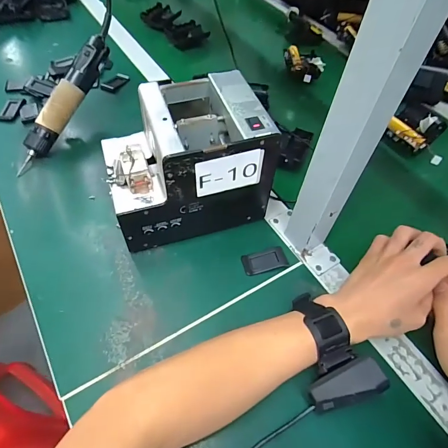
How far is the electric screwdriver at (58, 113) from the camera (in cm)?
49.7
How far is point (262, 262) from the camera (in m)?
0.413
